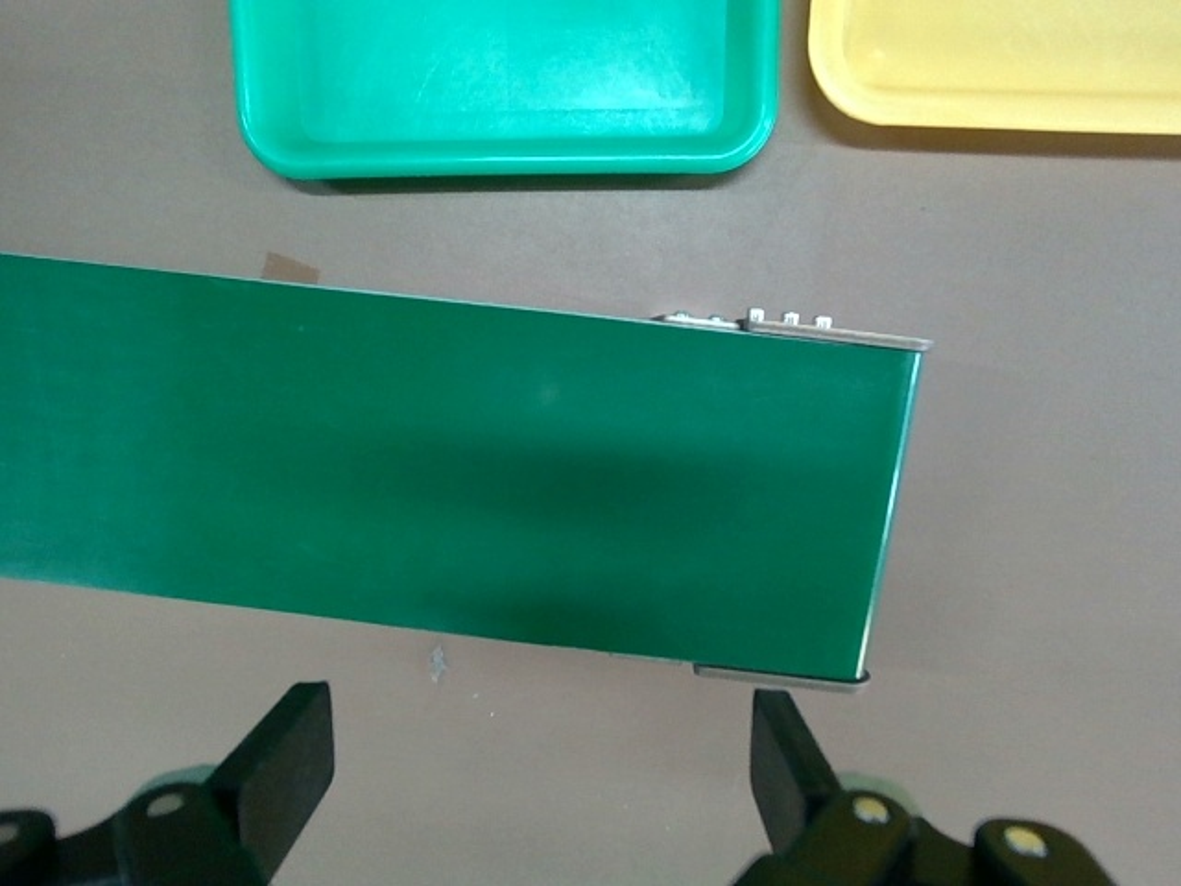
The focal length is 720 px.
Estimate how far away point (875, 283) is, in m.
0.357
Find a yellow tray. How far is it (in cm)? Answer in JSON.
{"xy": [1073, 65], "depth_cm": 33.4}
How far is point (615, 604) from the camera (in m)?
0.318
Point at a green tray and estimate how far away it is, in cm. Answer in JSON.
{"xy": [355, 87], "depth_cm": 35.2}
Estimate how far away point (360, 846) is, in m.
0.429
